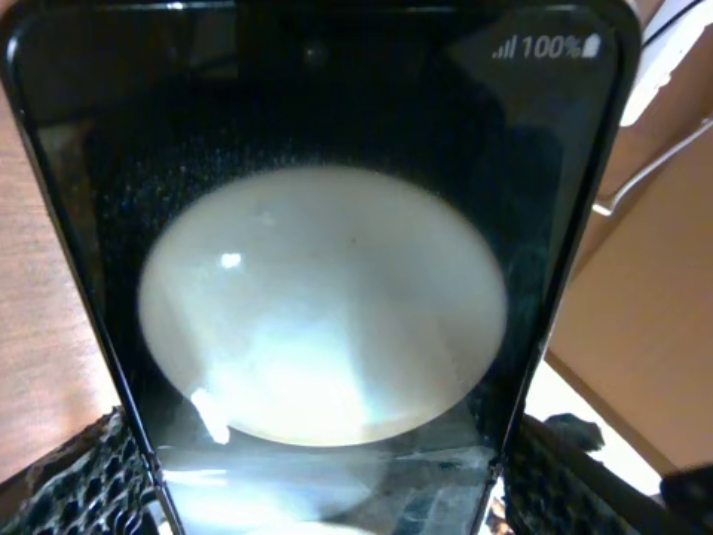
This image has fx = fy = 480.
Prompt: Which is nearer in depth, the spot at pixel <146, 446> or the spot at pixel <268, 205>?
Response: The spot at pixel <268, 205>.

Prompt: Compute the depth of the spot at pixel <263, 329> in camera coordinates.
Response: Roughly 7.5 centimeters.

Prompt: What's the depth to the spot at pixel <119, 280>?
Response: Roughly 7.0 centimeters.

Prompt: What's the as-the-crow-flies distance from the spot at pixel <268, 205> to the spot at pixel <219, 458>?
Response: Roughly 5.1 centimeters.

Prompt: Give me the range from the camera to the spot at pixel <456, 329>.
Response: Roughly 7.6 centimeters.

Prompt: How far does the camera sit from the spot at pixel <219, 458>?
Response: Roughly 8.8 centimeters.

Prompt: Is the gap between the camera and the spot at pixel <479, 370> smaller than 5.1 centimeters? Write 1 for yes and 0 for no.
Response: 0

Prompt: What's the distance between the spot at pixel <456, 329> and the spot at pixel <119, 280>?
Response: Roughly 5.2 centimeters.

